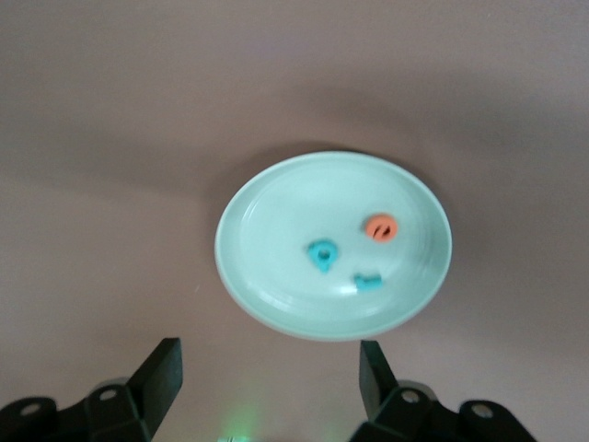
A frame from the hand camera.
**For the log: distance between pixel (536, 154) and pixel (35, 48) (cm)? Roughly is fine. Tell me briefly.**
The straight-line distance between pixel (536, 154) and pixel (35, 48) is 38 centimeters.

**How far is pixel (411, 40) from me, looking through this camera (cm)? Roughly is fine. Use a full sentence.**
As far as I can tell, pixel (411, 40) is 23 centimeters from the camera.

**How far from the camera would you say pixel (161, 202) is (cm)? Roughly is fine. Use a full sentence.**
The estimated depth of pixel (161, 202) from the camera is 32 centimeters.

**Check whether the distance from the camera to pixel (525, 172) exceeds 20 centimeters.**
yep

